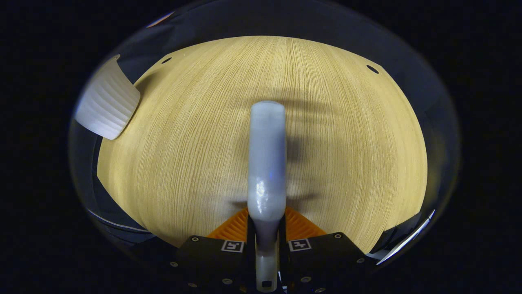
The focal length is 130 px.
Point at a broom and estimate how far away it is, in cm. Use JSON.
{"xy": [267, 163], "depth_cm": 10.9}
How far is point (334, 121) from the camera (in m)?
0.17
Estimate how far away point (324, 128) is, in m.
0.17
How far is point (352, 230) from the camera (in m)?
0.12
